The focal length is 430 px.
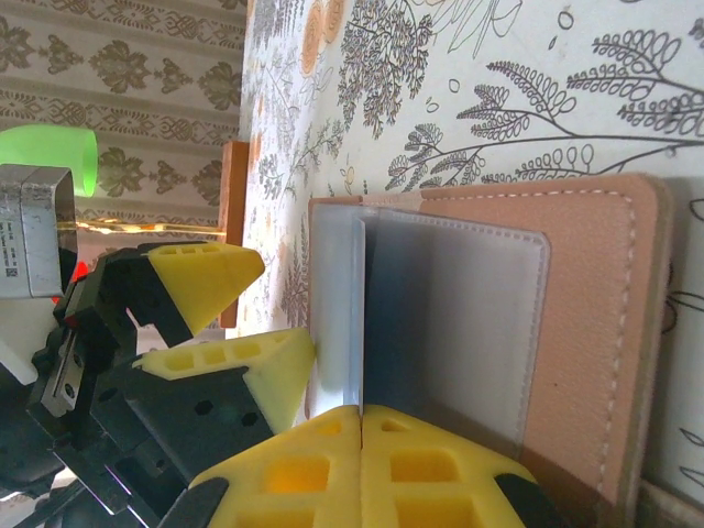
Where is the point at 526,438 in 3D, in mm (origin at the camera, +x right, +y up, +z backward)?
(31, -31, -76)

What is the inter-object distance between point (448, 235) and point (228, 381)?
8.9 centimetres

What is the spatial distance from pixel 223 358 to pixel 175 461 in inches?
1.46

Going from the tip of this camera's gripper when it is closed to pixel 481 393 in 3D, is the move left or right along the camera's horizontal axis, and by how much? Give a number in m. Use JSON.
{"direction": "right", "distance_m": 0.025}

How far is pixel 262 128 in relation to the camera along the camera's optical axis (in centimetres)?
38.9

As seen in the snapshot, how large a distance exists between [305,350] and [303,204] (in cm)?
9.9

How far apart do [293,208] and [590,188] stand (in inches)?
8.47

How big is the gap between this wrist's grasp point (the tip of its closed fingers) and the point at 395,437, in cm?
2.0

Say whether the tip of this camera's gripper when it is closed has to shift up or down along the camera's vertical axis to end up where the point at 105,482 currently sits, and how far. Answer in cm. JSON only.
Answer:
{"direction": "down", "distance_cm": 4.7}

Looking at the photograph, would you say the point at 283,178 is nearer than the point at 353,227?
No

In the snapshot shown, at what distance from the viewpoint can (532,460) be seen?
7.5cm

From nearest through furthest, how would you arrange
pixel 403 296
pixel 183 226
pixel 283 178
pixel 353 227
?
1. pixel 403 296
2. pixel 353 227
3. pixel 283 178
4. pixel 183 226

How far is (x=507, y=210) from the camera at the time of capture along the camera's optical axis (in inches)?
3.17

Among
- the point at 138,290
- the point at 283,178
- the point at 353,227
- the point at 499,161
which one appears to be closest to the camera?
the point at 499,161

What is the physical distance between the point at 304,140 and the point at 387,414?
19.5 centimetres

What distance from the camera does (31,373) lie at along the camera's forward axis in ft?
0.54

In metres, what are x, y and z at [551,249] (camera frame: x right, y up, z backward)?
(0.033, 0.002, -0.071)

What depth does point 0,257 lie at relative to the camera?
0.14 metres

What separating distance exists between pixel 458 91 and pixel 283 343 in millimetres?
106

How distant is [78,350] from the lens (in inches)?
6.99

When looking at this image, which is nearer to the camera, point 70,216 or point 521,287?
point 521,287

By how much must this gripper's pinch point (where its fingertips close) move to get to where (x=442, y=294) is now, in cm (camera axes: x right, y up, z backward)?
(1.9, 2.8, -0.7)

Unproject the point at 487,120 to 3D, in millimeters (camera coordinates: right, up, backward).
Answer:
(30, 32, -96)

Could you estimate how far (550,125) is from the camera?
0.08m

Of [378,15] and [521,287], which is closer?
[521,287]

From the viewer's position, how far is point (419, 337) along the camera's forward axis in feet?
0.36

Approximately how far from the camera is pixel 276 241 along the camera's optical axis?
0.31m
